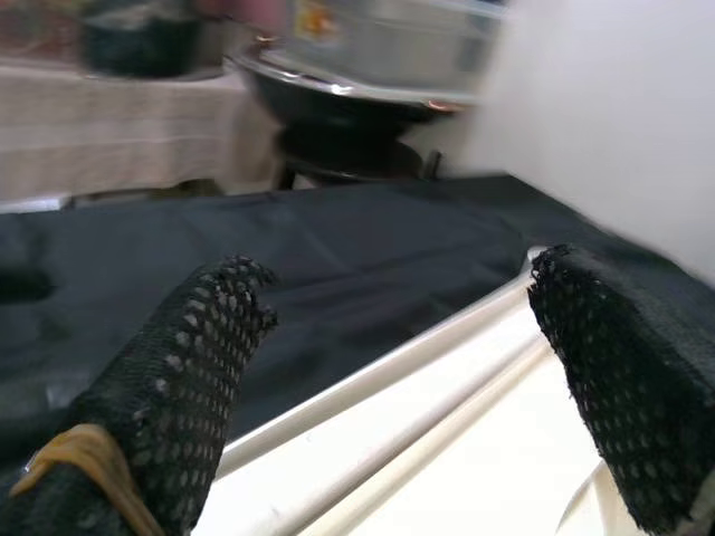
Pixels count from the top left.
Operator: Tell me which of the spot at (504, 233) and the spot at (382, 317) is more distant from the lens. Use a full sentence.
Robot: Between the spot at (382, 317) and the spot at (504, 233), the one that lies farther from the camera is the spot at (504, 233).
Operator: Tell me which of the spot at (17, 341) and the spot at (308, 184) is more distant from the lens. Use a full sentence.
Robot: Between the spot at (308, 184) and the spot at (17, 341), the one that lies farther from the camera is the spot at (308, 184).
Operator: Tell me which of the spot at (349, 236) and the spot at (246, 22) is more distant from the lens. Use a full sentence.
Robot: Between the spot at (246, 22) and the spot at (349, 236), the one that lies farther from the camera is the spot at (246, 22).
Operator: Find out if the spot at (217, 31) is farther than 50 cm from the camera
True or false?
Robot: True
